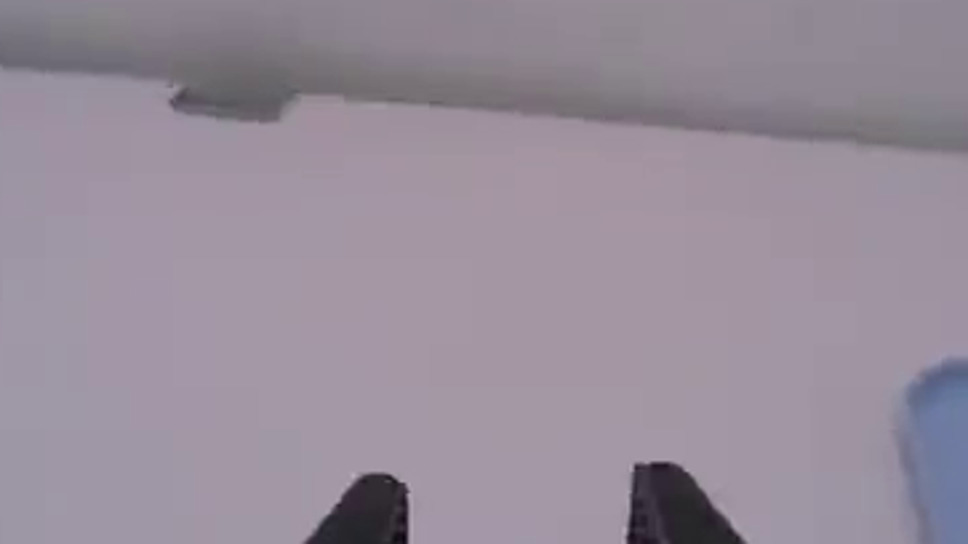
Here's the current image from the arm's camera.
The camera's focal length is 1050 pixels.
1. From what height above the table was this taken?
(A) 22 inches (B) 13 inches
B
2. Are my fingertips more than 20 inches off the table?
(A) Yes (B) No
B
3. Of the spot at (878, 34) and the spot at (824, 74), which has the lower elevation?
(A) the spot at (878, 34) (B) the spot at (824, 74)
B
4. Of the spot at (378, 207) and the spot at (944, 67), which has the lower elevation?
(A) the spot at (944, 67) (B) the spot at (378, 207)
B
